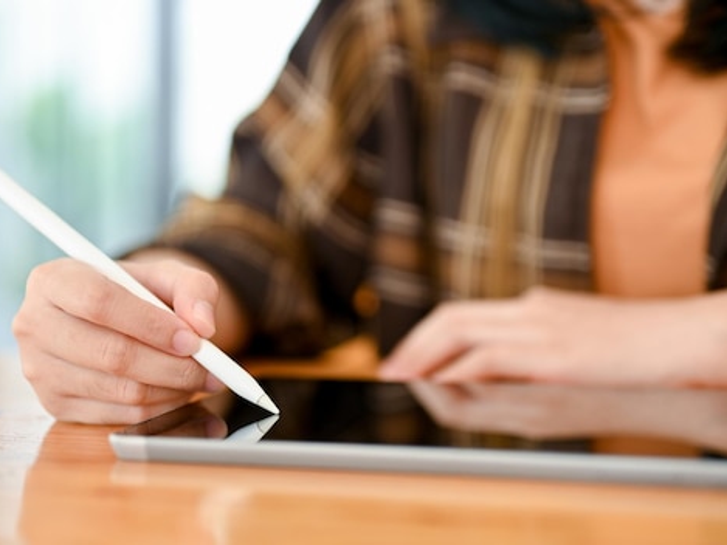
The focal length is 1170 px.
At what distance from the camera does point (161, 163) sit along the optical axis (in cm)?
435

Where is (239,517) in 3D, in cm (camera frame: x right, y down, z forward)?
(-4, 8, 39)

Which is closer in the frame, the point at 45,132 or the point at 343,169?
the point at 343,169

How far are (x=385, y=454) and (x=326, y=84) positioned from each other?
2.44 ft

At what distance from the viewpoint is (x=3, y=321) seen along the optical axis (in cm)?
453

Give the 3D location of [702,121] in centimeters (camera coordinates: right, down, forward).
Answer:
(29, -13, 101)

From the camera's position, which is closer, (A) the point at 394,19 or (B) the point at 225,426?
(B) the point at 225,426

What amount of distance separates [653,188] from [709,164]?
50 millimetres

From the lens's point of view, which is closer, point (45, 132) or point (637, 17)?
point (637, 17)

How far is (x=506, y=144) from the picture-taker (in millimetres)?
1076

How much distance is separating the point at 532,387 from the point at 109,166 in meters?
3.86

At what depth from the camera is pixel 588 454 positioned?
45 cm

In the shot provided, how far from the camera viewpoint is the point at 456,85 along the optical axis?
111cm

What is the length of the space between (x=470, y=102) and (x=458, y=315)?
33 centimetres

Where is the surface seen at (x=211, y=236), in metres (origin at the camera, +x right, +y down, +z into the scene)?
(-0.13, -0.03, 1.01)

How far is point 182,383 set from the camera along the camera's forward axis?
1.88 ft

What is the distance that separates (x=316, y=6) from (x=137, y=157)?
130 inches

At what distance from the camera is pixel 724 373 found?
0.76m

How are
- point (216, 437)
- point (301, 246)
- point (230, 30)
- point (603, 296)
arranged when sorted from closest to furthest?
1. point (216, 437)
2. point (603, 296)
3. point (301, 246)
4. point (230, 30)

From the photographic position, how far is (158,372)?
0.56 m

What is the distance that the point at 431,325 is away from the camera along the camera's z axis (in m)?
0.83

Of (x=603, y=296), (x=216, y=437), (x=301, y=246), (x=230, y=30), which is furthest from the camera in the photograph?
(x=230, y=30)

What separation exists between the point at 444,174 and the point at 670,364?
0.40 metres
